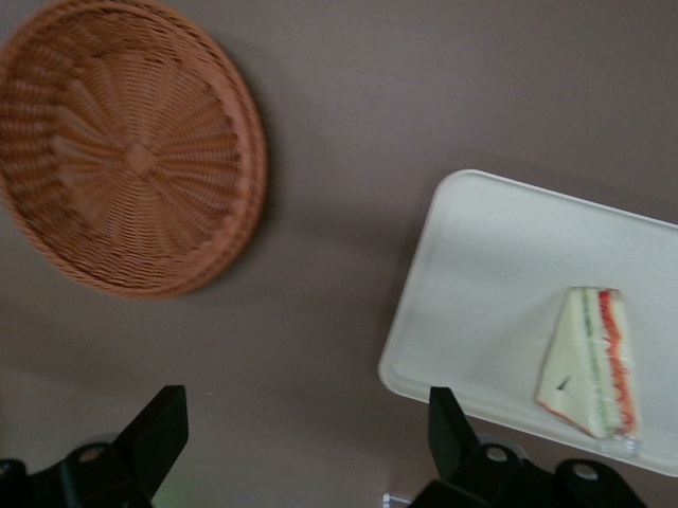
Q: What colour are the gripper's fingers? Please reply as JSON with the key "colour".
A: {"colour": "black"}
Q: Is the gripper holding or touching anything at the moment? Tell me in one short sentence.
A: No, the gripper's jaws are open and empty.
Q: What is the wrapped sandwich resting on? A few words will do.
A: On a white tray
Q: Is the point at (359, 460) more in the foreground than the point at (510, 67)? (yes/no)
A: no
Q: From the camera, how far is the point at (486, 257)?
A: about 0.424 meters
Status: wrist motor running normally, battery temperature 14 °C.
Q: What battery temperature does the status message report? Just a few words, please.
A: 14 °C
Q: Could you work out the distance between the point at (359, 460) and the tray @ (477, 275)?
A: about 0.282 meters
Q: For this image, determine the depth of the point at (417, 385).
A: about 0.476 meters
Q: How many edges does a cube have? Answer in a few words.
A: Twelve edges
